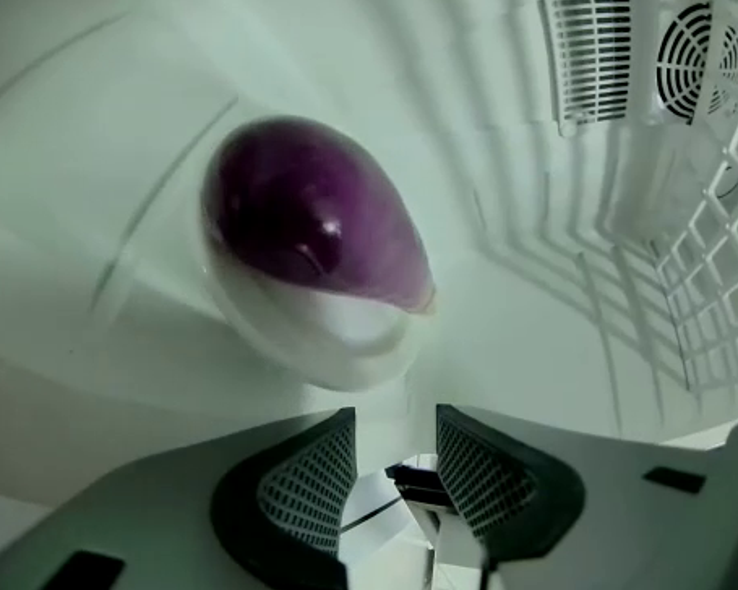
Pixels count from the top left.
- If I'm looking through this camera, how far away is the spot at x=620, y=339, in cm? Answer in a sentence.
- The distance from the camera to the spot at x=620, y=339 is 15.3cm.
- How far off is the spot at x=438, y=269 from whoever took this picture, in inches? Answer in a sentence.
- The spot at x=438, y=269 appears at a camera distance of 10.7in.
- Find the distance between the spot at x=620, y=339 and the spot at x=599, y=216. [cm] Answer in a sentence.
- The 3D distance between the spot at x=620, y=339 and the spot at x=599, y=216 comes to 11.9cm.
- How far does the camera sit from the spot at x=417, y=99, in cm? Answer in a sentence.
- The spot at x=417, y=99 lies at roughly 11.9cm from the camera.
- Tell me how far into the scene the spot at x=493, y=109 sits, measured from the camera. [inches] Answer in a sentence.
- From the viewpoint of this photo, the spot at x=493, y=109 is 4.5in away.
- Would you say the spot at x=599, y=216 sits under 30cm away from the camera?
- Yes
